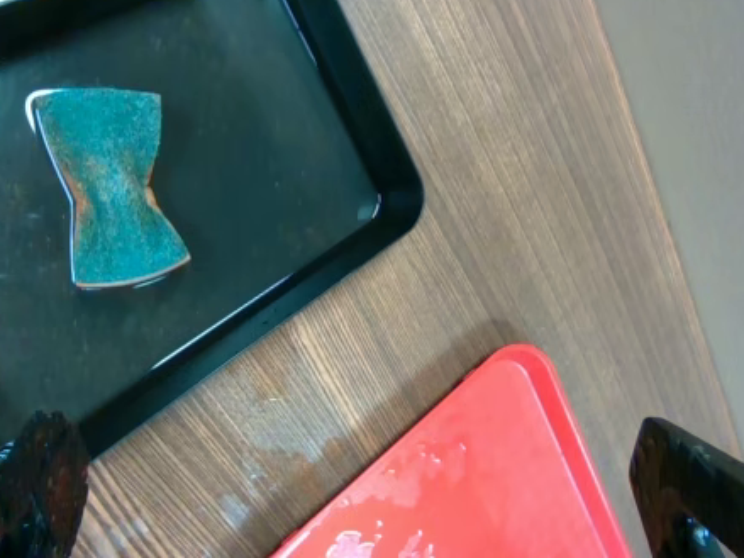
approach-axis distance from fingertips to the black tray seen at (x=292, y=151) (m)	0.254
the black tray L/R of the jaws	left
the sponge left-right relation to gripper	left
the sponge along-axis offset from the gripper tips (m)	0.172
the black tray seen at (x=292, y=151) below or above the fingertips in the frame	above
